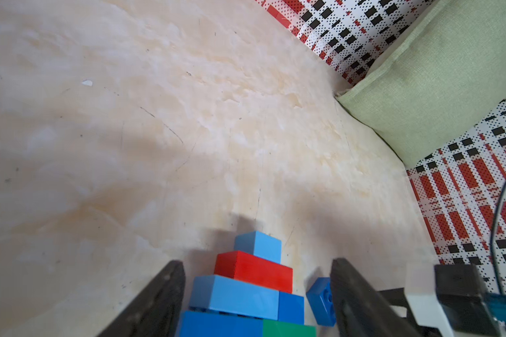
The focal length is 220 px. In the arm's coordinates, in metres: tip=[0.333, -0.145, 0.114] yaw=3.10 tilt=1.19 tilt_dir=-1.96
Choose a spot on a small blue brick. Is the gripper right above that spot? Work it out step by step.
Small blue brick: pixel (256, 243)
Spot straight below the gripper: (164, 284)
Error right in the picture: about 0.061 m
Error up in the picture: about 0.029 m
Picture right, in the arm's axes = (cos(yaw), sin(yaw)) = (cos(3.10), sin(3.10)) = (-0.999, 0.042)
Picture up, in the arm's axes = (-sin(yaw), cos(yaw)) = (-0.042, -0.999)
Move = error right * picture right + error up * picture up = 0.061 * (-0.999, 0.042) + 0.029 * (-0.042, -0.999) = (-0.062, -0.026) m
Target = tip + move = (0.333, -0.145) + (-0.062, -0.026) = (0.271, -0.171) m
Length of the move = sqrt((-0.062)^2 + (-0.026)^2) = 0.067 m
Lined up (within 0.02 m)? 0.067 >= 0.02, so no
